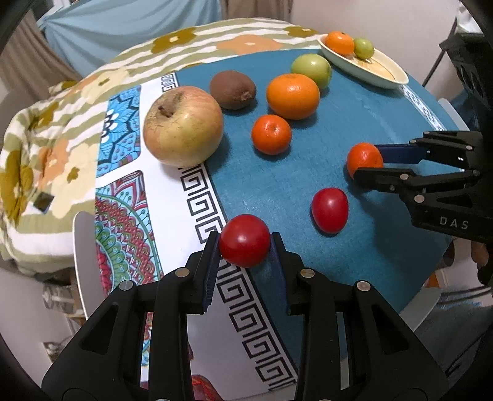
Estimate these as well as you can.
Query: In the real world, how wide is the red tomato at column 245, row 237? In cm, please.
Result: My estimate is 3.0 centimetres.
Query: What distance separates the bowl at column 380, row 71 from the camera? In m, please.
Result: 0.267 metres from the camera.
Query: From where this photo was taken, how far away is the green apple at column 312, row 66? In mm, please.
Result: 187 millimetres from the camera.
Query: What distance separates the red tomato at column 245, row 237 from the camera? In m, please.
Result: Estimated at 0.104 metres.
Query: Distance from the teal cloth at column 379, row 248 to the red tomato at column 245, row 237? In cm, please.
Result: It's about 12.5 centimetres.
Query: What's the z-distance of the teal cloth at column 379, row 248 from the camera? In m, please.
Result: Somewhere near 0.133 metres.
